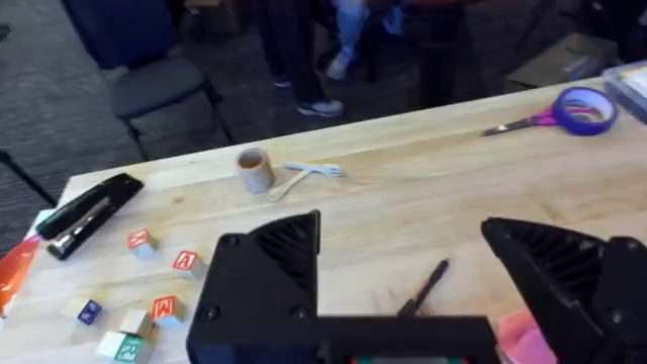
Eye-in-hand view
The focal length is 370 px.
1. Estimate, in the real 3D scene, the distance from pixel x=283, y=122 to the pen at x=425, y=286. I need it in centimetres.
About 164.0 cm.
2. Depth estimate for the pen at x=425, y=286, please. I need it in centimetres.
Roughly 47.9 cm.
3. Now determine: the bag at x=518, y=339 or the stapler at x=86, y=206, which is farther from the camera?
The stapler is further.
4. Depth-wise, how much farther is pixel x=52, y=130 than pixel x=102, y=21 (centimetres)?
57.0 cm more distance.
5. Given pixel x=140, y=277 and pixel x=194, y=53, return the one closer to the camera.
I'd say pixel x=140, y=277.
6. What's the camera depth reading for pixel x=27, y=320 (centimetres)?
It's about 53.0 cm away.
